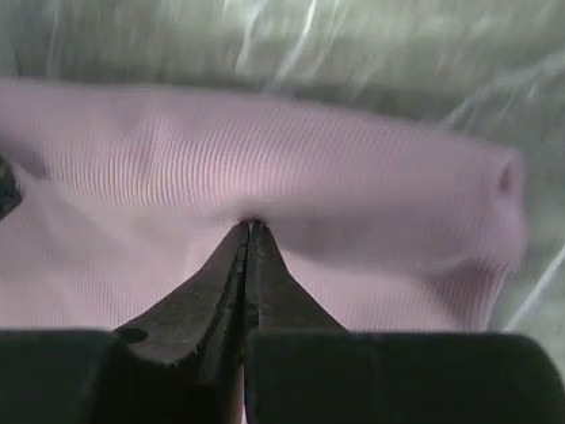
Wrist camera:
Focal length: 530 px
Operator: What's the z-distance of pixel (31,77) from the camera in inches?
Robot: Looks like 7.5 inches.
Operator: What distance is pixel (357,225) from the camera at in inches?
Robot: Looks like 5.8 inches.
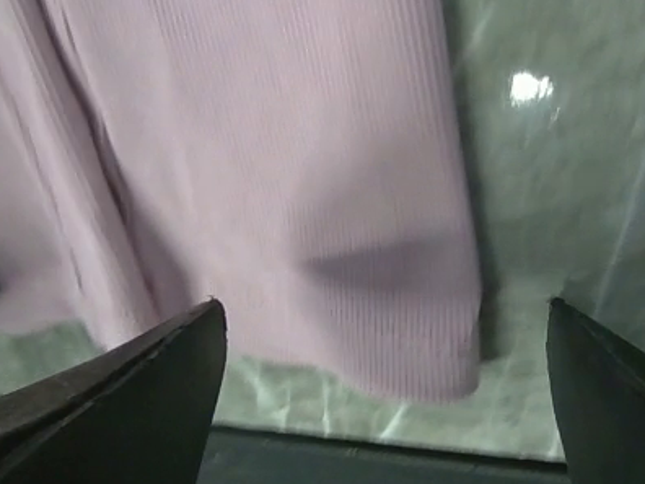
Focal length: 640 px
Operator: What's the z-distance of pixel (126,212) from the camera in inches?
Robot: Looks like 8.0 inches.
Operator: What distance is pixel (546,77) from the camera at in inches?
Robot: Looks like 4.6 inches.
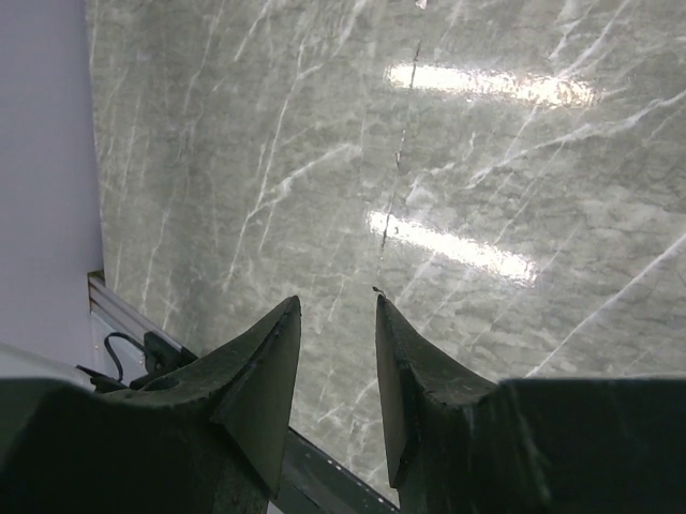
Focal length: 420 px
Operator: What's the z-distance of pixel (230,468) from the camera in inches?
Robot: Looks like 2.8 inches.
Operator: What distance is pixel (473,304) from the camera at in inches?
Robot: Looks like 11.9 inches.
